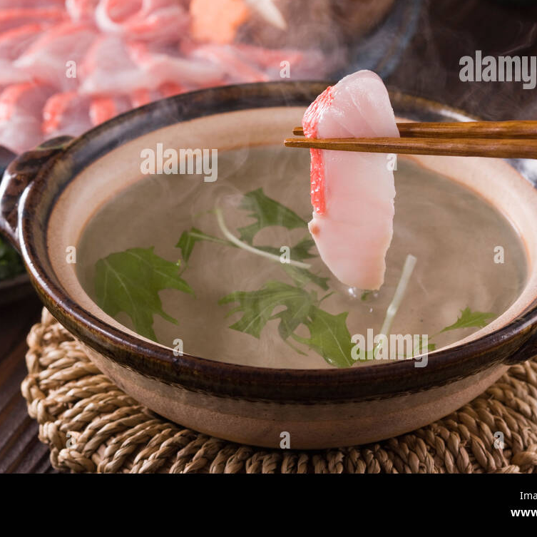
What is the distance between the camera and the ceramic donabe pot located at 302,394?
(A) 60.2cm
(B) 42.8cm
B
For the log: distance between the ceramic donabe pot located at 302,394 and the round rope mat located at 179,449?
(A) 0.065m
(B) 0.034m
A
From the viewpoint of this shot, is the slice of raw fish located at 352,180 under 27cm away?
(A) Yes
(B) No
B
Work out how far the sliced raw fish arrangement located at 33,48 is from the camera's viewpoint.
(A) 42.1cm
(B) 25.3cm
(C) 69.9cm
C
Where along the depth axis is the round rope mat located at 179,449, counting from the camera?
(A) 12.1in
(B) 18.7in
B
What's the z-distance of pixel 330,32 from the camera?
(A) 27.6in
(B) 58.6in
A
